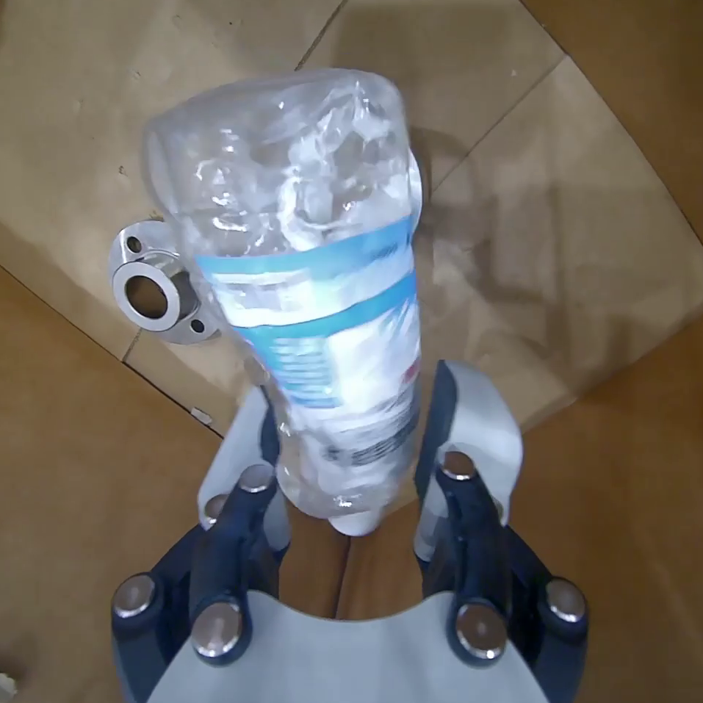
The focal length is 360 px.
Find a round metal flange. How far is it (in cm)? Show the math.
Position in the image: (150, 283)
Opposite edges: (123, 229), (186, 343)
Size in pixels = √((186 - 123)² + (343 - 229)²) = 130 px
Actual size ≈ 5.7 cm
Depth = focal length × actual size / size in pixels = 360 × 5.7 / 130 = 15.8 cm
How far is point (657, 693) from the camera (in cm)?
7.8
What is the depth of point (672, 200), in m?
0.121
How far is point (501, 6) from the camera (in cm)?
10.3
